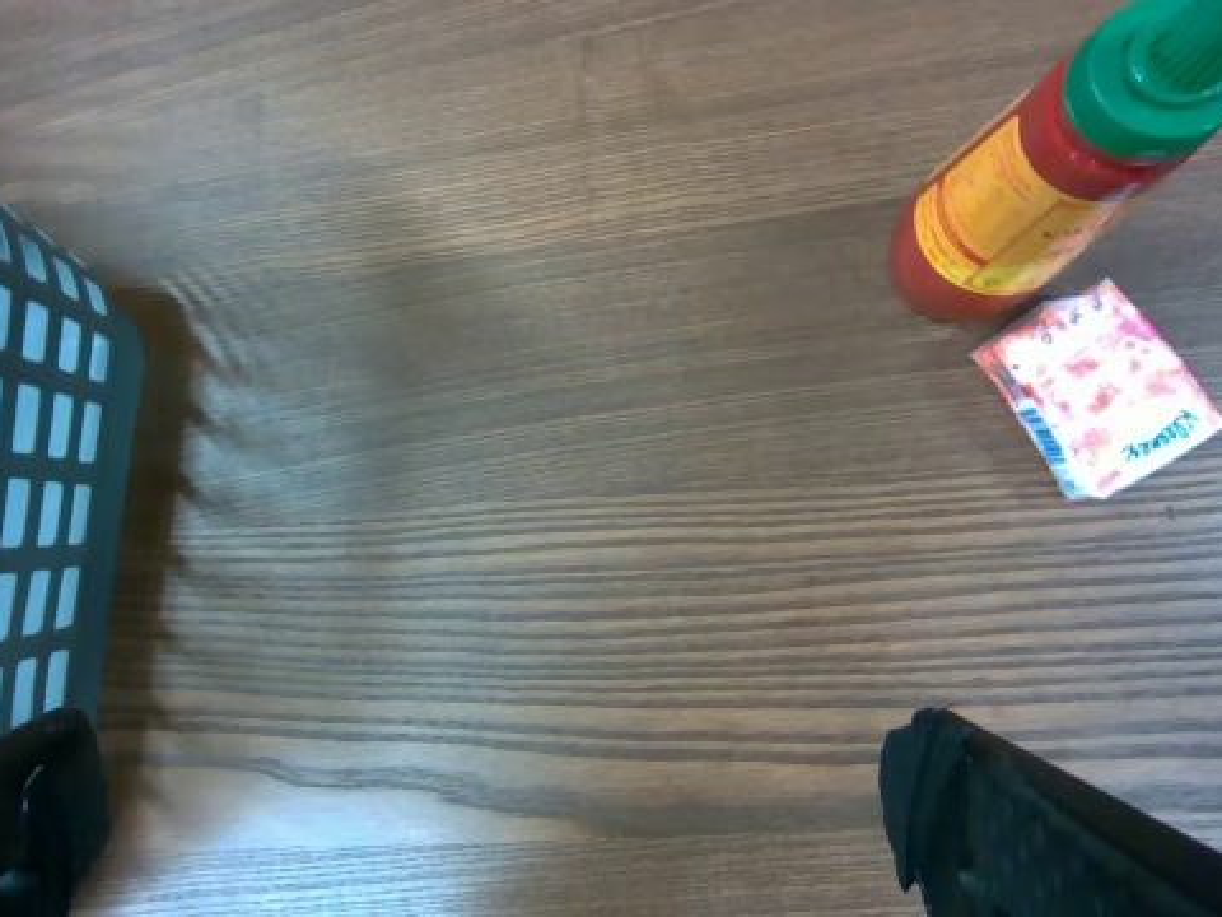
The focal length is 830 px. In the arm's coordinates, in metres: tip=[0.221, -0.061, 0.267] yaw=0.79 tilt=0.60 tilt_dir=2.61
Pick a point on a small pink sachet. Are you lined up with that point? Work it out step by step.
Small pink sachet: pixel (1098, 385)
Going straight down, the gripper lands at: (606, 610)
Error right in the picture ≈ 0.193 m
Error up in the picture ≈ 0.091 m
Picture right, in the arm's axes = (cos(yaw), sin(yaw)) = (cos(0.79), sin(0.79)) = (0.704, 0.710)
Picture up, in the arm's axes = (-sin(yaw), cos(yaw)) = (-0.710, 0.704)
Move = error right × picture right + error up × picture up = 0.193 × (0.704, 0.710) + 0.091 × (-0.710, 0.704) = (0.071, 0.201) m
Target = tip + move = (0.221, -0.061) + (0.071, 0.201) = (0.292, 0.140) m
Distance to move = √(0.071² + 0.201²) = 0.213 m
Lined up (within 0.02 m)? 0.213 ≥ 0.02, so no
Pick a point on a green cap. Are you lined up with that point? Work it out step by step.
Green cap: pixel (1159, 82)
Going straight down, the gripper lands at: (606, 610)
Error right in the picture ≈ 0.146 m
Error up in the picture ≈ 0.143 m
Picture right, in the arm's axes = (cos(yaw), sin(yaw)) = (cos(0.79), sin(0.79)) = (0.704, 0.710)
Picture up, in the arm's axes = (-sin(yaw), cos(yaw)) = (-0.710, 0.704)
Move = error right × picture right + error up × picture up = 0.146 × (0.704, 0.710) + 0.143 × (-0.710, 0.704) = (0.001, 0.204) m
Target = tip + move = (0.221, -0.061) + (0.001, 0.204) = (0.222, 0.143) m
Distance to move = √(0.001² + 0.204²) = 0.204 m
Lined up (within 0.02 m)? 0.204 ≥ 0.02, so no
